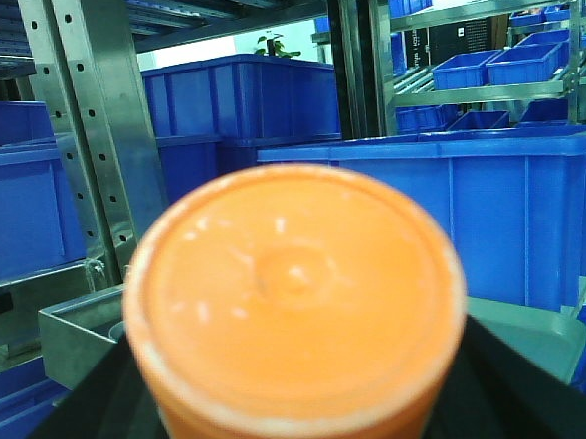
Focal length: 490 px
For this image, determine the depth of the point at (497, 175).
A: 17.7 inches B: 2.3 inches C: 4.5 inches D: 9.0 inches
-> A
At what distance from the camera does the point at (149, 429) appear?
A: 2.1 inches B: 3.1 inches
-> B
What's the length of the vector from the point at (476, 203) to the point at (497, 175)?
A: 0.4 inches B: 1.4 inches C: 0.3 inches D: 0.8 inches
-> B
